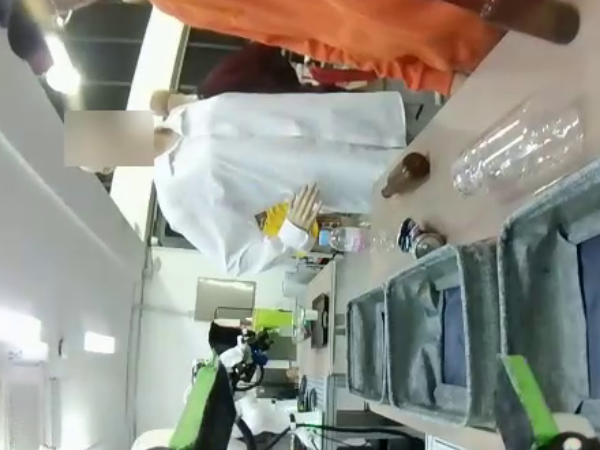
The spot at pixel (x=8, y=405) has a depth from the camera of 2.64 meters.
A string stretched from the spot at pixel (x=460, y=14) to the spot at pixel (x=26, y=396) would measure 3.42 meters.
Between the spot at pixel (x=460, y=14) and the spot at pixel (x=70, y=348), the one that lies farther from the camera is the spot at pixel (x=70, y=348).
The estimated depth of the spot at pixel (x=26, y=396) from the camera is 2.90 meters.
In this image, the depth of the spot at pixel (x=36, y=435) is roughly 2.91 meters.
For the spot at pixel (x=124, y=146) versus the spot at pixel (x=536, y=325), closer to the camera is the spot at pixel (x=536, y=325).
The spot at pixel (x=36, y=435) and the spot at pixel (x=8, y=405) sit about 0.42 meters from each other.
